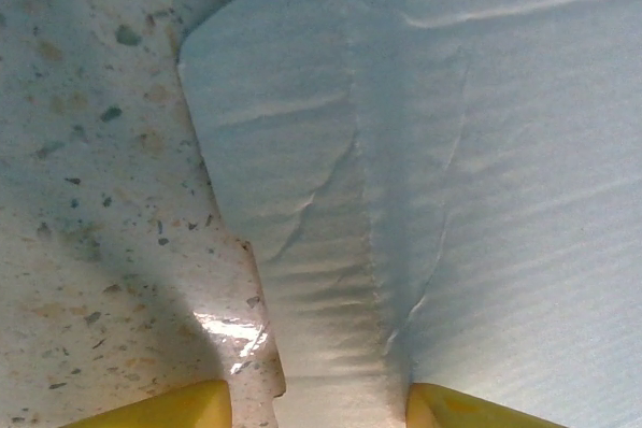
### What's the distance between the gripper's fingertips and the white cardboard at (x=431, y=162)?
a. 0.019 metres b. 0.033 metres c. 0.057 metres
c

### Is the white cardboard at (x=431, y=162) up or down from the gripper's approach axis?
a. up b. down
a

